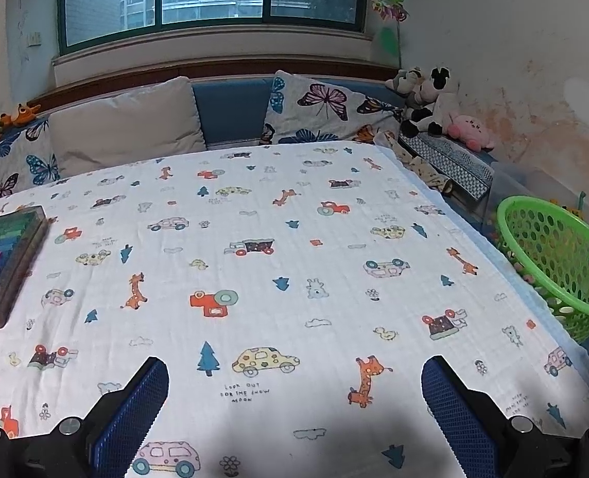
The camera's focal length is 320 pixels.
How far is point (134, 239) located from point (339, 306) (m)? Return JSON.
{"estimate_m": 0.258}
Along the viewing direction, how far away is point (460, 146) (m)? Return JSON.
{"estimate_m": 1.149}
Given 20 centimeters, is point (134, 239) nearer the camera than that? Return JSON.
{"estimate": false}
